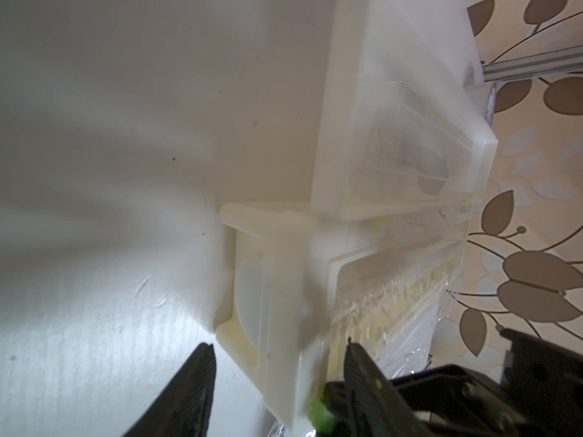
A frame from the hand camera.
Pick the farther one: the point at (x=515, y=65) or the point at (x=433, y=335).
Answer: The point at (x=433, y=335)
How far are the point at (x=286, y=39) and the point at (x=92, y=131) from each other?
Answer: Around 12.5cm
What is the distance between the camera and the point at (x=286, y=39)?
Answer: Around 15.8cm
Which object lies further away from the lens, the point at (x=545, y=28) or the point at (x=92, y=131)?
Answer: The point at (x=545, y=28)
